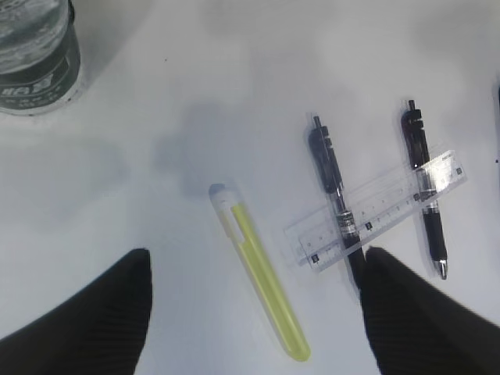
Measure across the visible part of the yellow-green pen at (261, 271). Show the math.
Actual span ≈ 1.7 cm
Edge pixels: (249, 277), (272, 266)
Span in the image = √((272 − 249)² + (277 − 266)²) = 25 px
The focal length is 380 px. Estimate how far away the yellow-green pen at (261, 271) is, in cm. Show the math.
Depth = focal length × actual span ÷ span in the image = 380 × 1.7 ÷ 25 = 25.8 cm
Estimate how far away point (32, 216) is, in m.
0.221
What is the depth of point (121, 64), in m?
0.248
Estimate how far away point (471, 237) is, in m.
0.327
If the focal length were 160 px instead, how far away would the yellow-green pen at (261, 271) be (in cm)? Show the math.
Depth = focal length × actual span ÷ span in the image = 160 × 1.7 ÷ 25 = 10.9 cm
